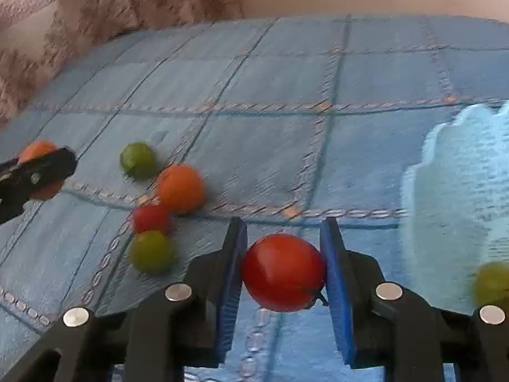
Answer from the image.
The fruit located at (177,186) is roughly 37 millimetres across.
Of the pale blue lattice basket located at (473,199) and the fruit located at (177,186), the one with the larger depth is the fruit.
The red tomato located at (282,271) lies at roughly 97 millimetres from the camera.
